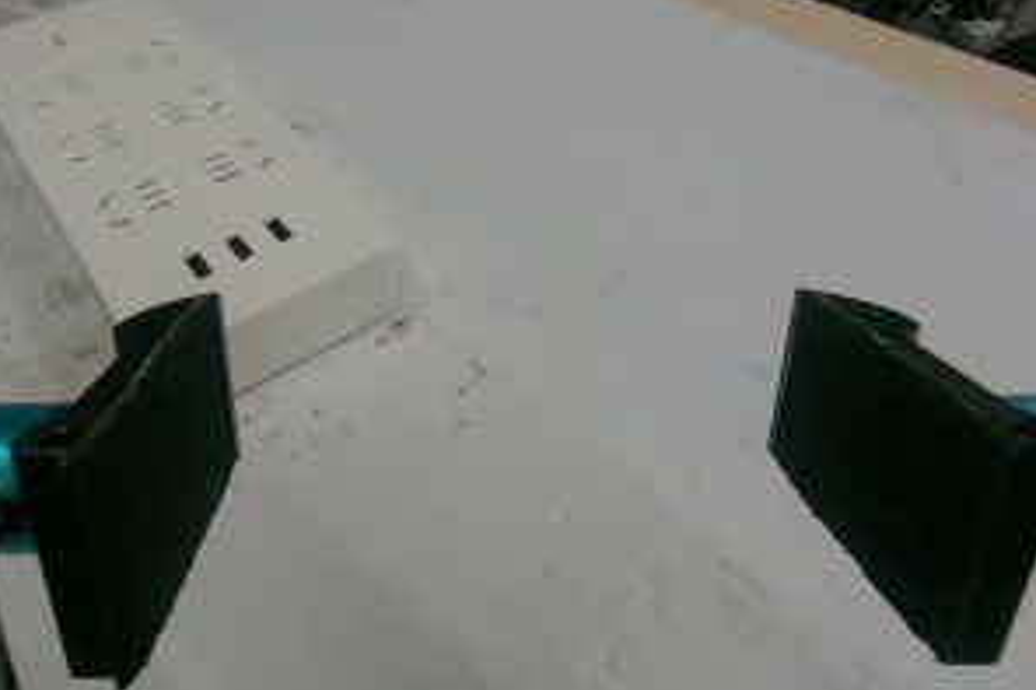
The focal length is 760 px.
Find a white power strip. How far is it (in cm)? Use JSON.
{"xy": [201, 204], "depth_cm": 24.8}
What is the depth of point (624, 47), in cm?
35.9
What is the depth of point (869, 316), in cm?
9.8
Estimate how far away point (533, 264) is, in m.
0.273
